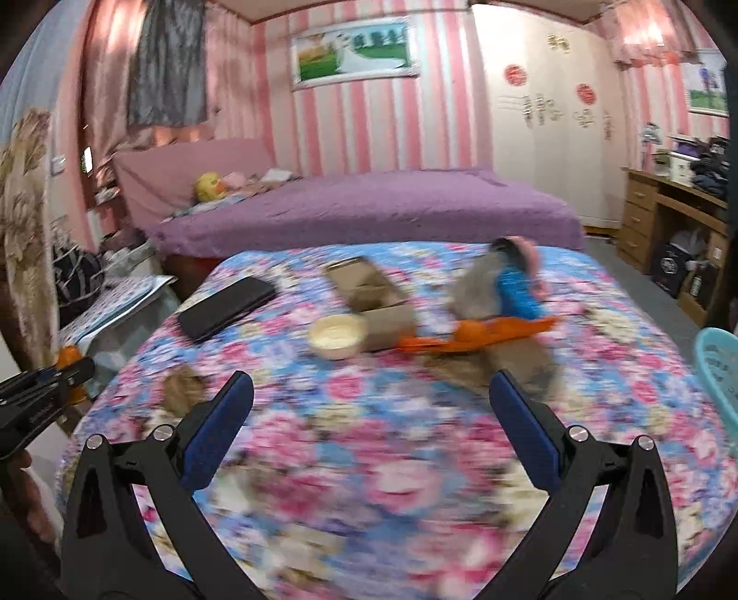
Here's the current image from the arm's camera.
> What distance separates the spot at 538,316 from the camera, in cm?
27.8 centimetres
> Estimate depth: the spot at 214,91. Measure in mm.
1619 millimetres
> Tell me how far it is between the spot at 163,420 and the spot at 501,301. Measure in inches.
14.7 inches
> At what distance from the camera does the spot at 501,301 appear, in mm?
296 millimetres
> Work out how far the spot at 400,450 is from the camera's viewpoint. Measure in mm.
182 millimetres
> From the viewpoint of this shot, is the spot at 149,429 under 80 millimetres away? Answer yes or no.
no
